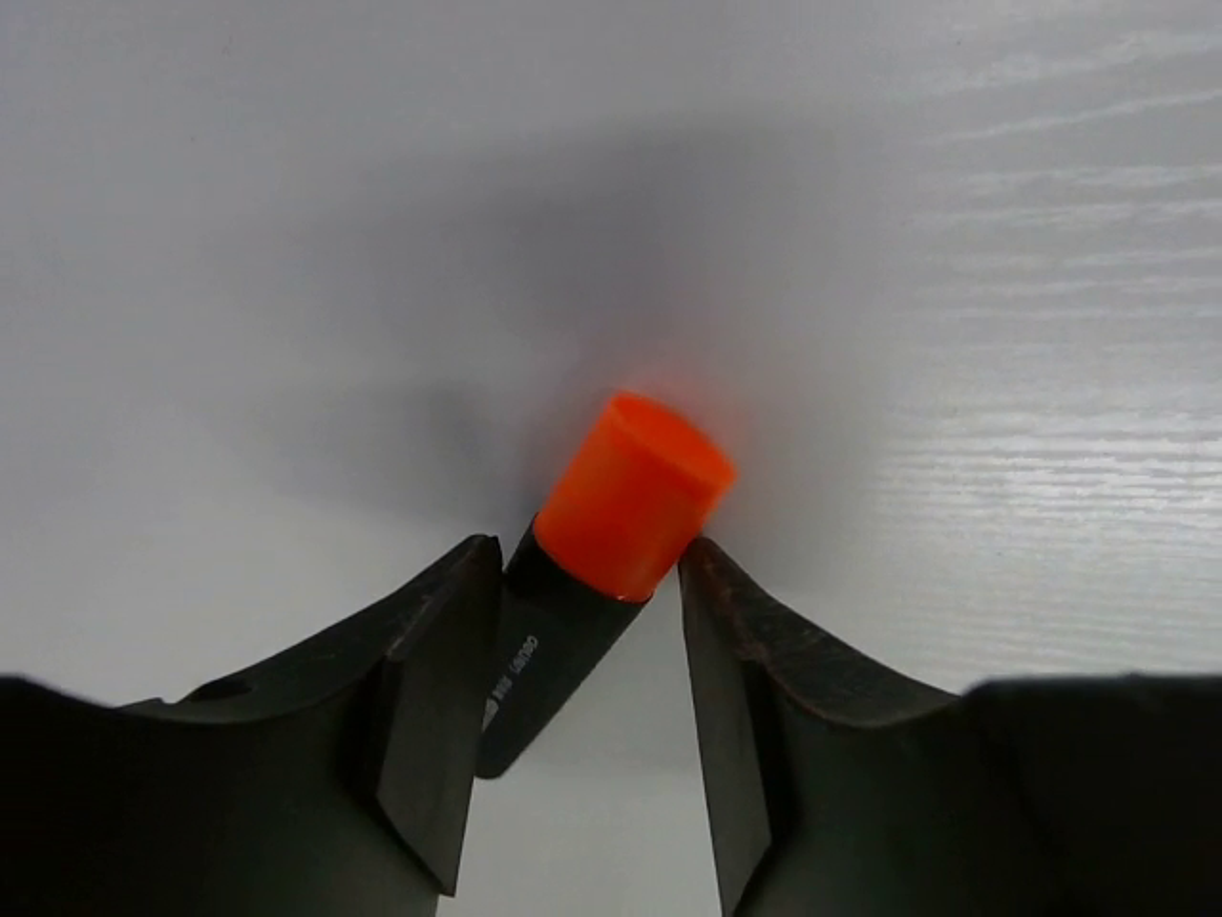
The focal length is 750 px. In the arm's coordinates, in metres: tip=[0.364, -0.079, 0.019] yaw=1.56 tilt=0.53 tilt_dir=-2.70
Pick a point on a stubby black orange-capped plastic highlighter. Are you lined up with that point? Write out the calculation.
Stubby black orange-capped plastic highlighter: at (646, 478)
Spot straight below the gripper: (586, 550)
Offset right in the image ≈ 0.015 m
Offset up in the image ≈ 0.022 m
Image right, in the arm's axes = (cos(yaw), sin(yaw)) = (cos(1.56), sin(1.56)) = (0.011, 1.000)
Image up, in the arm's axes = (-sin(yaw), cos(yaw)) = (-1.000, 0.011)
Move = offset right × image right + offset up × image up = 0.015 × (0.011, 1.000) + 0.022 × (-1.000, 0.011) = (-0.022, 0.015) m
Goal = tip + move = (0.364, -0.079) + (-0.022, 0.015) = (0.342, -0.064) m
Length of the move = √((-0.022)² + 0.015²) = 0.027 m
Lined up (within 0.02 m)? 0.027 ≥ 0.02, so no
